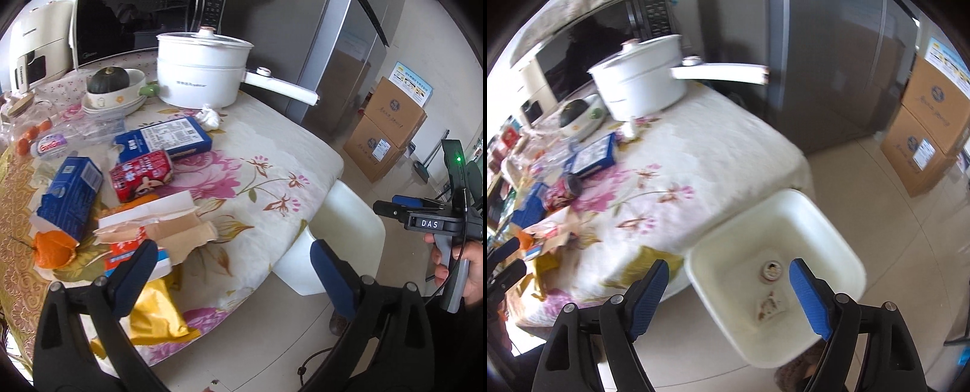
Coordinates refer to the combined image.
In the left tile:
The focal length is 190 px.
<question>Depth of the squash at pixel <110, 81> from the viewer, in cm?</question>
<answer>Approximately 27.7 cm.</answer>
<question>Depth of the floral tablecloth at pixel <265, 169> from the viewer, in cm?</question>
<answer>Approximately 32.6 cm.</answer>
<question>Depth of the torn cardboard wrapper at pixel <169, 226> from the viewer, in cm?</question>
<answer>Approximately 19.6 cm.</answer>
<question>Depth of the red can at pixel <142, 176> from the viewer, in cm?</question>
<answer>Approximately 21.2 cm.</answer>
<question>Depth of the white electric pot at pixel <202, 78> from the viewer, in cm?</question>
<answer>Approximately 33.2 cm.</answer>
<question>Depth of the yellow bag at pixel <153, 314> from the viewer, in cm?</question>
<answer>Approximately 13.6 cm.</answer>
